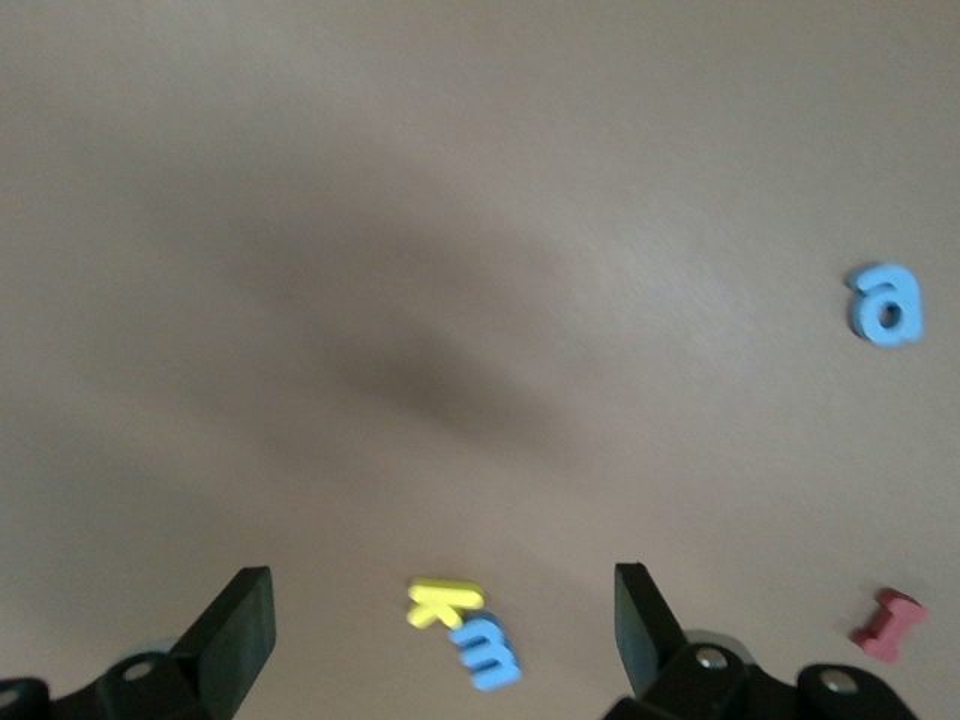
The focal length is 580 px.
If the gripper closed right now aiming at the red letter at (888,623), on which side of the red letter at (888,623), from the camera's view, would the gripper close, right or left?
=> left
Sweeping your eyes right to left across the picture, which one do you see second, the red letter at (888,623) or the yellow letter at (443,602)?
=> the yellow letter
